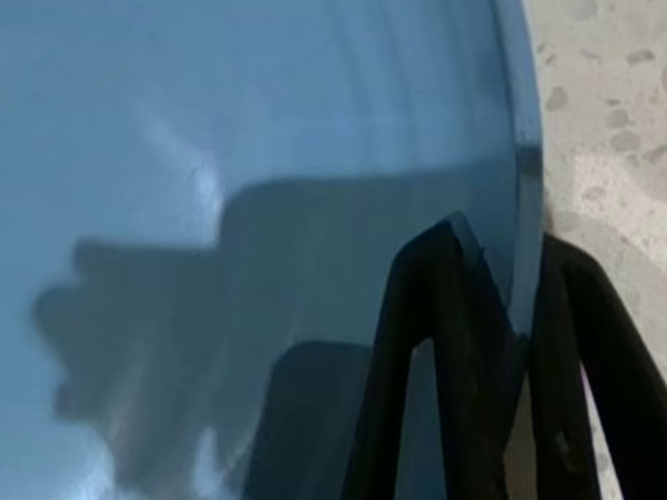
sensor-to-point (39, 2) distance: 0.162 m
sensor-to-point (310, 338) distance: 0.146 m
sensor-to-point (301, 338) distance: 0.146 m
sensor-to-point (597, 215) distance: 0.139 m
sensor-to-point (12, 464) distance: 0.152 m
